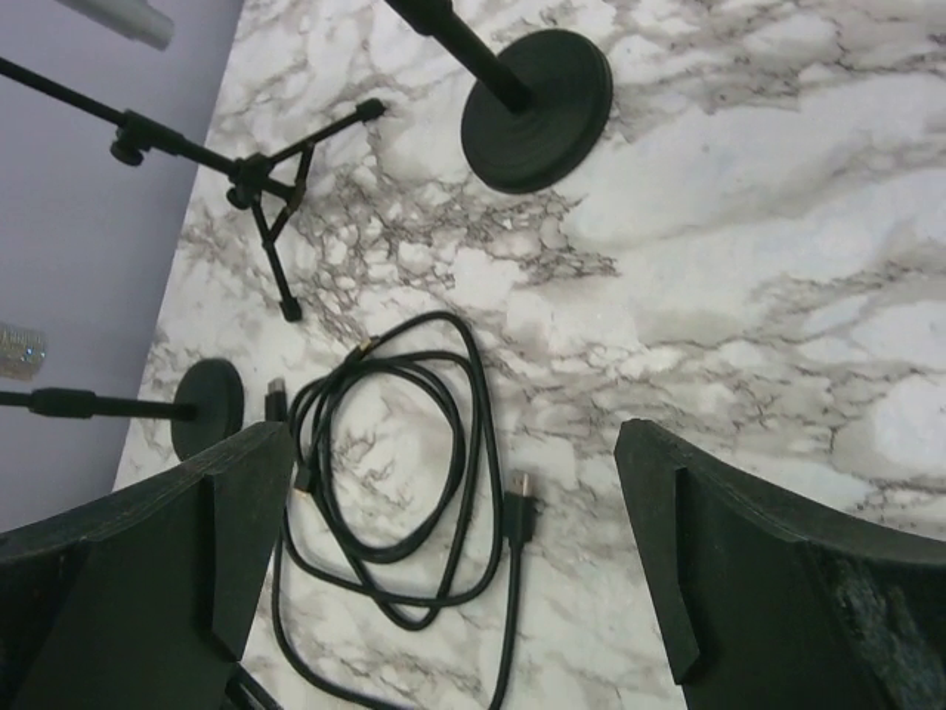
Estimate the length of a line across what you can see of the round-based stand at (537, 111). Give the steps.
Real span ≈ 10.7 cm
Endpoints: (483, 181), (590, 43)
Apparent span = √((590 − 483)² + (181 − 43)²) = 175 px
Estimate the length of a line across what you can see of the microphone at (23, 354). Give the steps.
Real span ≈ 3.9 cm
Endpoints: (23, 329), (23, 380)
Apparent span = 380 − 329 = 51 px
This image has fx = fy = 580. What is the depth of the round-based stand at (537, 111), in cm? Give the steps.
Distance = focal length × real span ÷ apparent span = 580 × 10.7 ÷ 175 = 35.5 cm
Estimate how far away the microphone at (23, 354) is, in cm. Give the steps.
Distance = focal length × real span ÷ apparent span = 580 × 3.9 ÷ 51 = 44.4 cm
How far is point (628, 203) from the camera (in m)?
0.34
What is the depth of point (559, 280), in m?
0.36
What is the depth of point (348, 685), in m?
0.41
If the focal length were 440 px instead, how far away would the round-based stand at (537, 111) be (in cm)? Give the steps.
Distance = focal length × real span ÷ apparent span = 440 × 10.7 ÷ 175 = 26.9 cm
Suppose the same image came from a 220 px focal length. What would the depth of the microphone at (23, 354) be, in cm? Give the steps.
Distance = focal length × real span ÷ apparent span = 220 × 3.9 ÷ 51 = 16.8 cm
